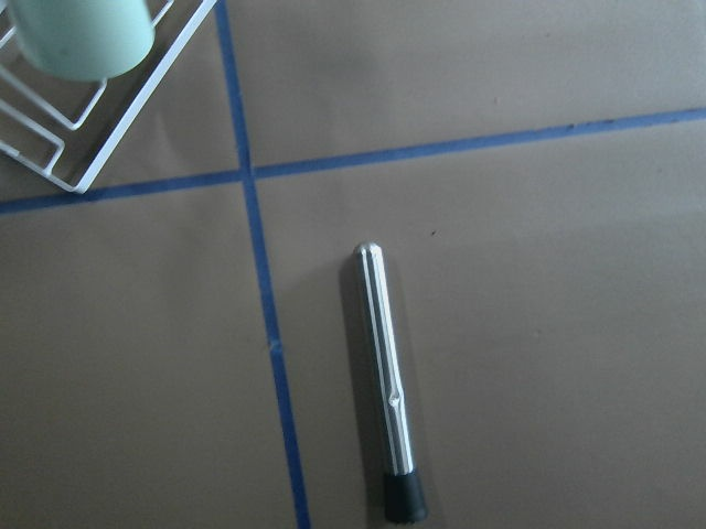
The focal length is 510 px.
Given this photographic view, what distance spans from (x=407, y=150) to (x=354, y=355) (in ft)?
0.545

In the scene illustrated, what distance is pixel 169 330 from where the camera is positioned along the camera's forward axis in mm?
384

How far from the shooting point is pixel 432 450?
0.397 m

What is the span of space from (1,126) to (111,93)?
0.275 feet

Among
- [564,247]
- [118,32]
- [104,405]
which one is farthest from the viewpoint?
[564,247]

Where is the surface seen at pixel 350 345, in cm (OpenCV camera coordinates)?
(-0.3, 6.0, 39.4)

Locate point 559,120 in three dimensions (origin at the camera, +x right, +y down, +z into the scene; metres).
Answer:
(0.168, -0.120, 0.417)

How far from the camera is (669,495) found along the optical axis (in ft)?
1.349

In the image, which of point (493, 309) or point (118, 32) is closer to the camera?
point (118, 32)

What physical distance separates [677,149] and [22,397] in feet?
1.800

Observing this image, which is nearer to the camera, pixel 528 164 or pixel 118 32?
pixel 118 32

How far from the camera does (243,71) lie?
39.7 centimetres

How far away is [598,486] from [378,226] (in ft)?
0.888

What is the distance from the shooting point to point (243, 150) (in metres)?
0.394

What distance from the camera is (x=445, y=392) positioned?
0.400 m

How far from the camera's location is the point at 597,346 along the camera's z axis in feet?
1.350

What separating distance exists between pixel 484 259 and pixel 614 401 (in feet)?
0.510

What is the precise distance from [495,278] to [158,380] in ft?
0.886

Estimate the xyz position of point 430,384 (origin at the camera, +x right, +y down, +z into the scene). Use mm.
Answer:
(60, 91, 399)

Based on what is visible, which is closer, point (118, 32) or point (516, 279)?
point (118, 32)

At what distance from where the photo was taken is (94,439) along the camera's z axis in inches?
14.79

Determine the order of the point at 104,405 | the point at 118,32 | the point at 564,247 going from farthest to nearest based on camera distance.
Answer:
1. the point at 564,247
2. the point at 104,405
3. the point at 118,32

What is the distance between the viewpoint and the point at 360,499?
15.36 inches
